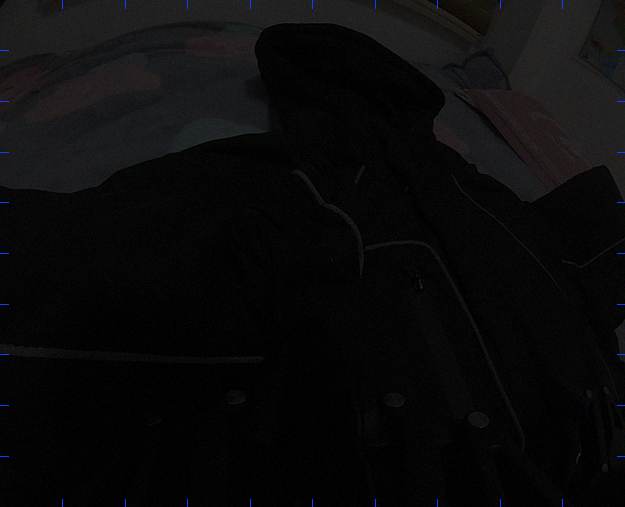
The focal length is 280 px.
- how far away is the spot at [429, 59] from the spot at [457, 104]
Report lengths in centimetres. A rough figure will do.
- 28 cm
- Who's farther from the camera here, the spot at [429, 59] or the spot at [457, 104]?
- The spot at [429, 59]
